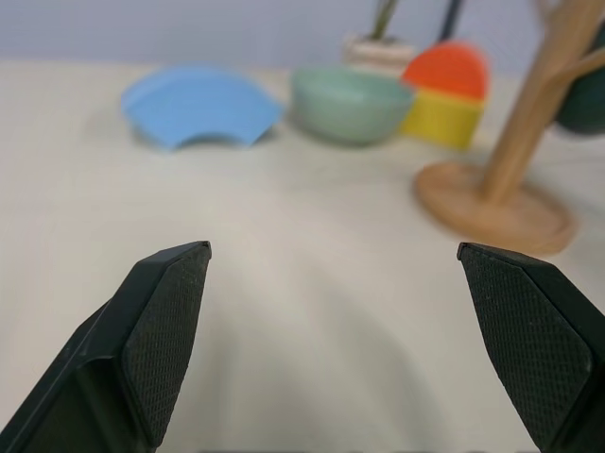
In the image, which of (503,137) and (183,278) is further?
(503,137)

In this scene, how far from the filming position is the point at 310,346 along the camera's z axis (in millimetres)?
170

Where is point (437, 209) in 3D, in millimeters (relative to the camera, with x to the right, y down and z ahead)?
(103, -14, 288)

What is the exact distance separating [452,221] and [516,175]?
0.199 feet

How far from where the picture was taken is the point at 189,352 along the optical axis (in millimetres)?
84

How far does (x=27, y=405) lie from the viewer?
5.2 centimetres

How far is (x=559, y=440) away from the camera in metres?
0.062

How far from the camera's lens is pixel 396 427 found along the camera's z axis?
143 millimetres

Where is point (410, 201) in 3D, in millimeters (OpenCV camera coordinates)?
(90, -22, 313)

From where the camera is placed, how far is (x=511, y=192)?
289 millimetres

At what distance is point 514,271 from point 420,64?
413 millimetres

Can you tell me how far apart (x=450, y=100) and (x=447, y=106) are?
10mm

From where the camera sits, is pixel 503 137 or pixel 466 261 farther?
pixel 503 137

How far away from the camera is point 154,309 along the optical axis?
0.222ft

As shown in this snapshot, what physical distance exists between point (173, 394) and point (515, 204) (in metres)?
0.311

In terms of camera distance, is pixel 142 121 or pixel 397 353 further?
pixel 142 121

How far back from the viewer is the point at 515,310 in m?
0.076

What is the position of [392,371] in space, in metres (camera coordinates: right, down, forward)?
(0.039, 0.063, 0.164)

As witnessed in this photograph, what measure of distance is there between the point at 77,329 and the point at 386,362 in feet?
0.444

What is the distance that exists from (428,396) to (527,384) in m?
0.091

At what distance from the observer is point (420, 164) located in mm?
377

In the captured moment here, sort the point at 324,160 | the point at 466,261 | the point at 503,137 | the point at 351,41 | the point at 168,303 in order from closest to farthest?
1. the point at 168,303
2. the point at 466,261
3. the point at 503,137
4. the point at 324,160
5. the point at 351,41

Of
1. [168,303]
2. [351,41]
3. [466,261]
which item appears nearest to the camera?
[168,303]
